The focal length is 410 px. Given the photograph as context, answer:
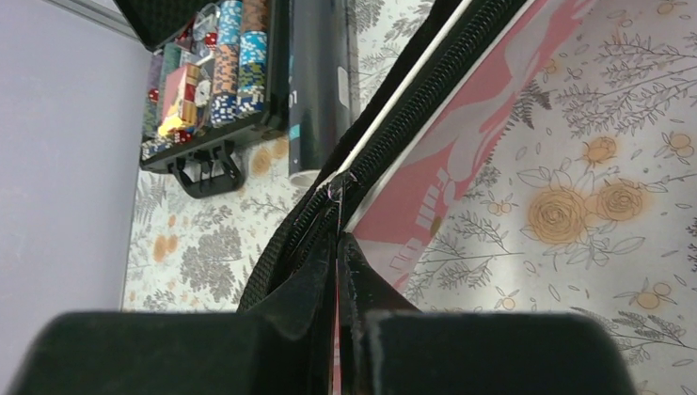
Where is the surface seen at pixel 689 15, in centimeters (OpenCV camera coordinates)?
(23.0, -12.3, 27.6)

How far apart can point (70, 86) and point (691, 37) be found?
0.95 metres

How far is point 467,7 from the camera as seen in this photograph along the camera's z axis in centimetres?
11.9

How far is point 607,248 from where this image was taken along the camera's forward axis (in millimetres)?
285

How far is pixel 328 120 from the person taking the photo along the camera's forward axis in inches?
16.05

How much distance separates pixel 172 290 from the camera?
635 millimetres

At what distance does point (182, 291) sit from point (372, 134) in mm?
577

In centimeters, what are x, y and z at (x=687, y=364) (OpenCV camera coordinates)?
(20.6, 10.1, 25.1)

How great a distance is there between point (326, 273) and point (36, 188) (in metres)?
0.85

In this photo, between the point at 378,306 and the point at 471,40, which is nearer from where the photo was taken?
the point at 378,306

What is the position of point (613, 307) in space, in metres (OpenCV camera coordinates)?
(0.179, 0.074, 0.278)

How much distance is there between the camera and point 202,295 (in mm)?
581

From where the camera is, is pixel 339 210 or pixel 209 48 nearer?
pixel 339 210

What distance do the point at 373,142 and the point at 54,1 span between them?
0.94m

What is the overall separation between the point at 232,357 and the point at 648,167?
32.6cm

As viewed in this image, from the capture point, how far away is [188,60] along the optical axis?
59.7 cm

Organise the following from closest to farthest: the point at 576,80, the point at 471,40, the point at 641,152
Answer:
1. the point at 471,40
2. the point at 641,152
3. the point at 576,80

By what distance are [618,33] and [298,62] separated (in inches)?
11.15

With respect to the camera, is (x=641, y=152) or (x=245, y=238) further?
(x=245, y=238)

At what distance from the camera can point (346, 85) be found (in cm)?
43.5

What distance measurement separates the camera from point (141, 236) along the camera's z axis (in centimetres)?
73.4

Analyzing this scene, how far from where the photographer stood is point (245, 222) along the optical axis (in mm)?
544

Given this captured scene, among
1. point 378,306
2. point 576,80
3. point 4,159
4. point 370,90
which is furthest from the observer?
point 4,159
